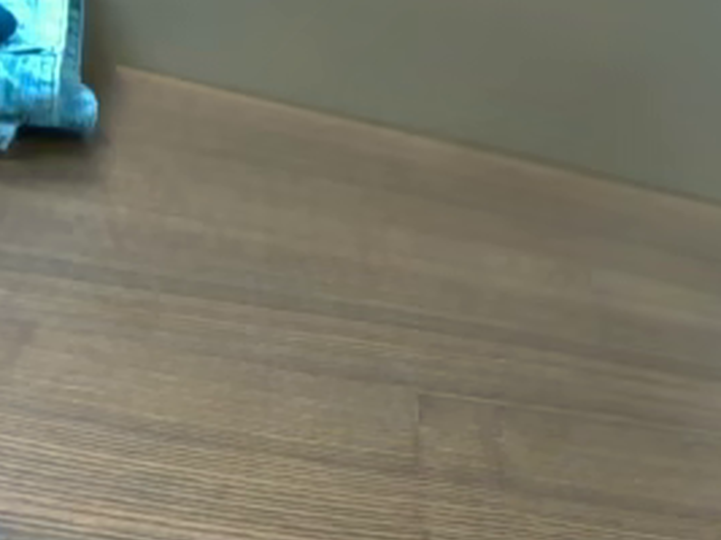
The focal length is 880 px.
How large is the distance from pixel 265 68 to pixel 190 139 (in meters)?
0.10

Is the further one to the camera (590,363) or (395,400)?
(590,363)

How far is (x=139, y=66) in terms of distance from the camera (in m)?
0.61

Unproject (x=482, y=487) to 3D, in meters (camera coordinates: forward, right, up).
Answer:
(0.357, 0.050, -0.088)

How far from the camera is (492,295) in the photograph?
1.567ft

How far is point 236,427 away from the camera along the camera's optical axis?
35.3cm

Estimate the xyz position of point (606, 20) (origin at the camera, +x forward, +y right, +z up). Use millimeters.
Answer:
(580, 168, 171)

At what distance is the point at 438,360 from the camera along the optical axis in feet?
1.38

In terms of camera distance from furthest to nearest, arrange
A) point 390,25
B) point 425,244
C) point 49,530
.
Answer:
point 390,25, point 425,244, point 49,530

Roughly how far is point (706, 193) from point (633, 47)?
0.14m

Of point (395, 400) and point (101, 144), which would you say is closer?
point (395, 400)

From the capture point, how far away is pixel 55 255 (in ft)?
1.37

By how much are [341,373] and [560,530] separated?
11.4 centimetres

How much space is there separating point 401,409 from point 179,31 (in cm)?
33.4

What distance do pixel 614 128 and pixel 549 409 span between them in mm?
293

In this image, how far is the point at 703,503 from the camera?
1.240 ft

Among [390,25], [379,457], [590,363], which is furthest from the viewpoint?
[390,25]

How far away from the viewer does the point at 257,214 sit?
19.25 inches

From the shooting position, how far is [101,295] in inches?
15.73

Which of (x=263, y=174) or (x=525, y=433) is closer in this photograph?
(x=525, y=433)

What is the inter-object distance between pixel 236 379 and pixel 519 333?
15.6cm

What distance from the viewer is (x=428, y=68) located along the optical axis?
60.4cm

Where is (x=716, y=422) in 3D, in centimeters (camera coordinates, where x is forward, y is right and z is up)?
(43.0, 17.8, -7.6)
